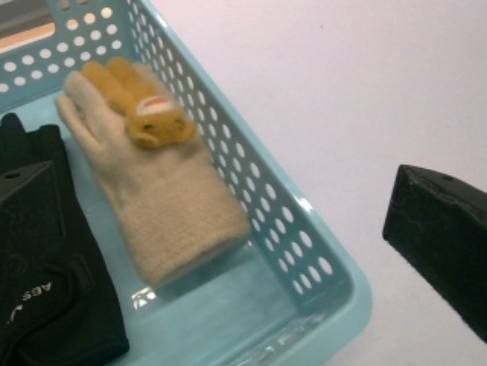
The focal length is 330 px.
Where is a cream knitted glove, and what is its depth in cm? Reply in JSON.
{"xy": [181, 215], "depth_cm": 19.3}
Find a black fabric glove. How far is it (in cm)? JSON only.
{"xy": [64, 328], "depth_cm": 18.1}
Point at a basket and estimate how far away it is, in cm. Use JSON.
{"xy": [270, 307], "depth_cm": 20.7}
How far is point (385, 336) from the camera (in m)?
0.20
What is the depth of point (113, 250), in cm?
22.5
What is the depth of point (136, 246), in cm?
19.4
